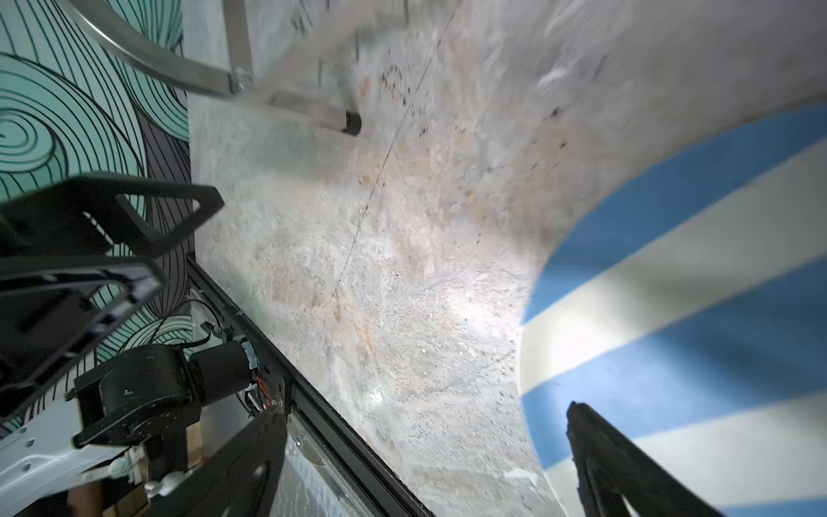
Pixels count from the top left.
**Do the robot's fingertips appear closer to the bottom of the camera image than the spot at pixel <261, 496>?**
No

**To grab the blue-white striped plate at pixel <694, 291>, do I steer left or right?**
Right

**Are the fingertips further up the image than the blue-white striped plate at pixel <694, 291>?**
No

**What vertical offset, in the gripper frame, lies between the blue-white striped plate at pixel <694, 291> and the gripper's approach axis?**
Up 2.3 centimetres

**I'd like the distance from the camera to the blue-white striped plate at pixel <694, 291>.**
About 11.5 centimetres

